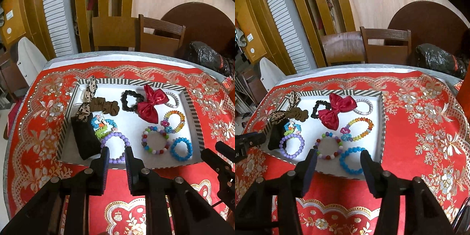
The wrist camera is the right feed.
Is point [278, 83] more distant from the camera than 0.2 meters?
yes
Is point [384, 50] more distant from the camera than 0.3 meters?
yes
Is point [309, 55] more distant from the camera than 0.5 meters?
yes
